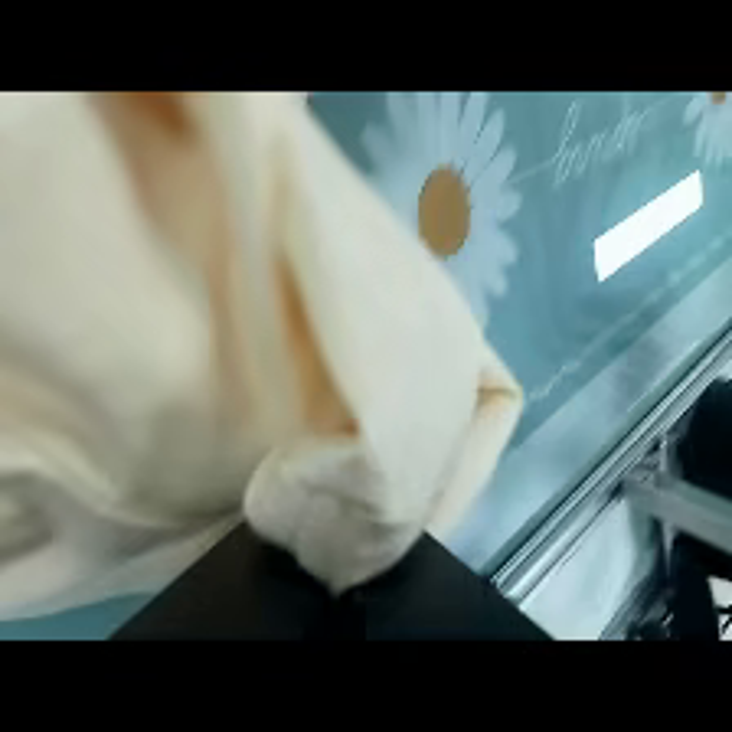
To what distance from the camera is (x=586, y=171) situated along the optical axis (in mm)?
450

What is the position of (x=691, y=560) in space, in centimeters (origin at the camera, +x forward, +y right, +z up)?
(56.3, 25.1, -13.1)

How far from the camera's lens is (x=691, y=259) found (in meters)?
0.561

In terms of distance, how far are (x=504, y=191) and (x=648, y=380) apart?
21.3 cm

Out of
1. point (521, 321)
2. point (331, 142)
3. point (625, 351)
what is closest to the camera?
point (331, 142)

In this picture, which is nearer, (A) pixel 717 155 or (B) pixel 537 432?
(B) pixel 537 432

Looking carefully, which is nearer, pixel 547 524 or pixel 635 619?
pixel 547 524

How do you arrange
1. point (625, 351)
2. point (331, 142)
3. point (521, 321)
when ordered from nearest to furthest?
point (331, 142)
point (521, 321)
point (625, 351)

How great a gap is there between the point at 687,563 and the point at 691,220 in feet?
0.805

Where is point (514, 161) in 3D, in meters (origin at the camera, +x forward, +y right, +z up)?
(0.399, 0.088, 0.110)

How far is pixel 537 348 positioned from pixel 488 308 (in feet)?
0.175

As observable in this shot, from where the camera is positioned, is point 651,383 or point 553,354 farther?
point 651,383

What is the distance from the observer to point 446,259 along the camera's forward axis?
369 millimetres

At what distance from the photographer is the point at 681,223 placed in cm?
54.4

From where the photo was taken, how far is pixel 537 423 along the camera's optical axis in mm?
442

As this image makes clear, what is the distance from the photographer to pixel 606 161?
46.4cm

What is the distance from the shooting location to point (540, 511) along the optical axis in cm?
45.5

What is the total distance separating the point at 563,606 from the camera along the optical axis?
476 mm

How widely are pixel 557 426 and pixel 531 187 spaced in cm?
13.9

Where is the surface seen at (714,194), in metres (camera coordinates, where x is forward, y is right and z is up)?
(0.577, 0.274, 0.136)

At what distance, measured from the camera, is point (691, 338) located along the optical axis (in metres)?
0.578

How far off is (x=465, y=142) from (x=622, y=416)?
23.6 cm

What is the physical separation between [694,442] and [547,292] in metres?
0.207
